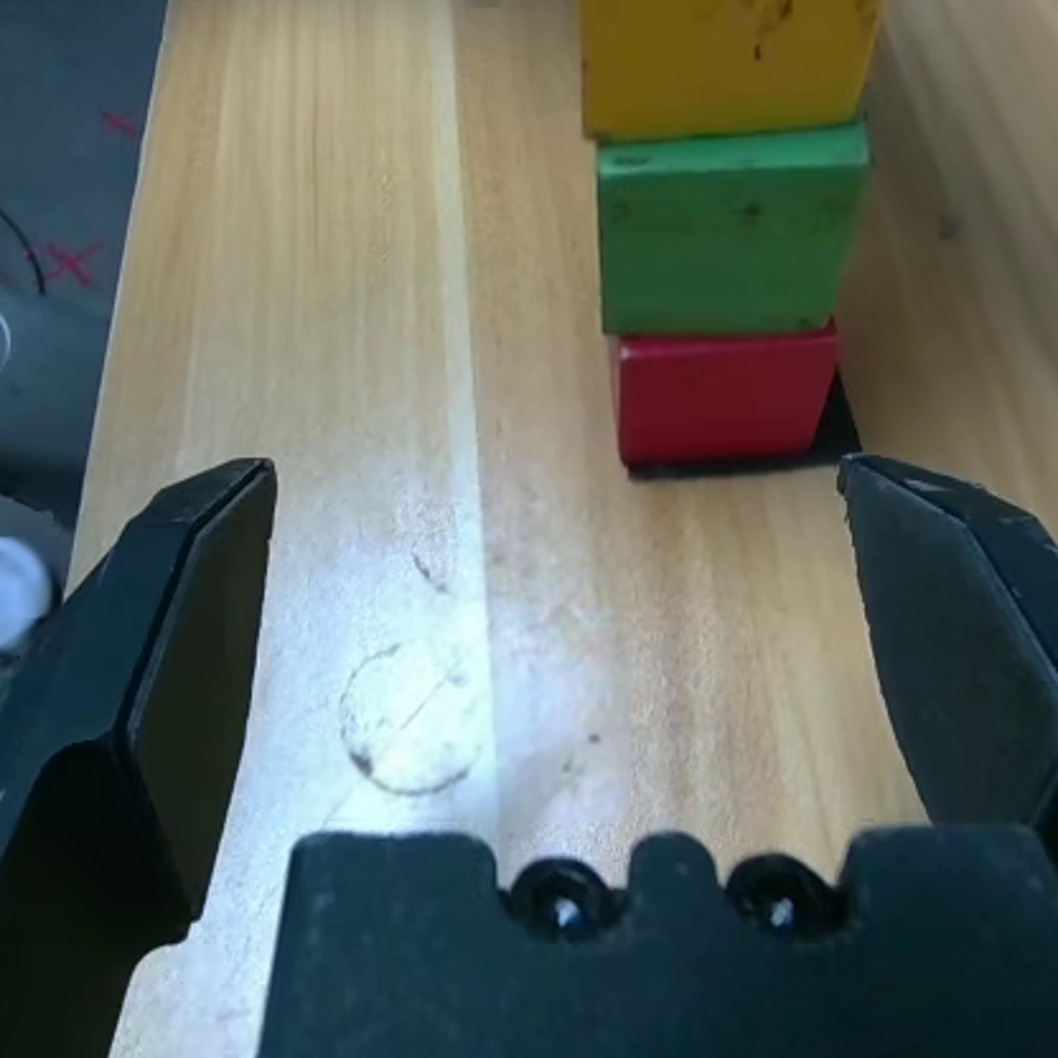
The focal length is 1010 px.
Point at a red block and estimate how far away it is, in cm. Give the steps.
Pixel: (728, 398)
Endpoints: (617, 404), (832, 388)
Apparent size = √((832 - 617)² + (404 - 388)²) = 216 px
Physical size ≈ 4.1 cm
Depth = focal length × physical size / apparent size = 1010 × 4.1 / 216 = 19.2 cm
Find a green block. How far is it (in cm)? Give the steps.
Pixel: (733, 222)
Endpoints: (601, 237), (855, 224)
Apparent size = √((855 - 601)² + (237 - 224)²) = 254 px
Physical size ≈ 3.9 cm
Depth = focal length × physical size / apparent size = 1010 × 3.9 / 254 = 15.5 cm
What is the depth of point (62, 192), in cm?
142.3
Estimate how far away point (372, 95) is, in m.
0.283
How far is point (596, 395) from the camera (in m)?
0.222
